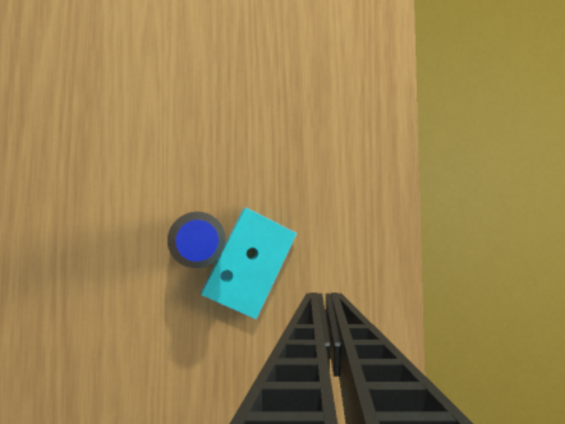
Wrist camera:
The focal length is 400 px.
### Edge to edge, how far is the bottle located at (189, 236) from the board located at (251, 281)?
Around 0.4 cm.

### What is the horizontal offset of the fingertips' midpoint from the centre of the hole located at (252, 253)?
Around 1.1 cm.

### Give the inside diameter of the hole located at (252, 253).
Around 1.2 cm.

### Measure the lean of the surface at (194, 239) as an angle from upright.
Around 90°.

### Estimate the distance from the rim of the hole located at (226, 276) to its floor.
Around 1.0 cm.

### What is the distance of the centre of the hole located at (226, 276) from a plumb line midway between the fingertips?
Around 2.0 cm.

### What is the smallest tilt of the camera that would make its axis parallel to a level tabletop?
Around 77°.

